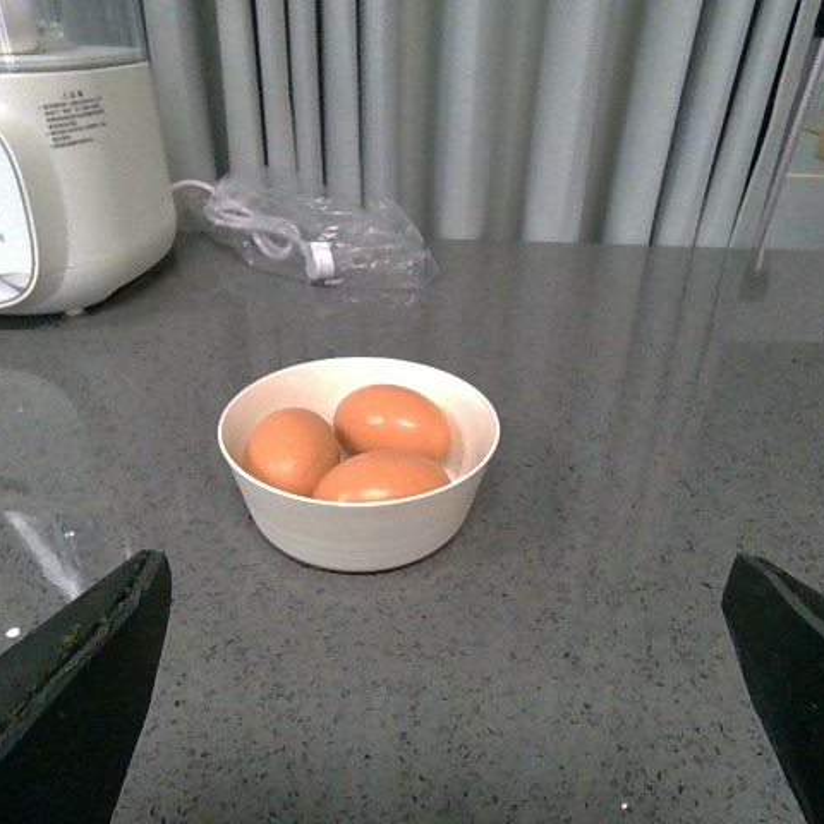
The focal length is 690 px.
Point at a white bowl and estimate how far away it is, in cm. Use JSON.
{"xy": [323, 533], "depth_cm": 25.6}
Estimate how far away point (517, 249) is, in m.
0.668
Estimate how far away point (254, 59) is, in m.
0.629
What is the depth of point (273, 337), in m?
0.484
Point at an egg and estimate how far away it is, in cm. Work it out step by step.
Pixel: (381, 416)
Edge pixels: (333, 416), (448, 425)
Apparent span = √((448 - 333)² + (425 - 416)²) = 115 px
Physical span ≈ 5.4 cm
Depth = focal length · physical span / apparent span = 690 · 5.4 / 115 = 32.4 cm
